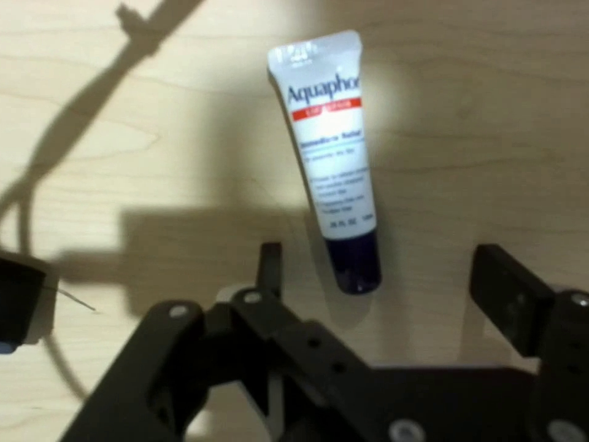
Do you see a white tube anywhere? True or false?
true

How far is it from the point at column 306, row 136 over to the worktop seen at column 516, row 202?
0.080 meters

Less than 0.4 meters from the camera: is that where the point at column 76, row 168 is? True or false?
true

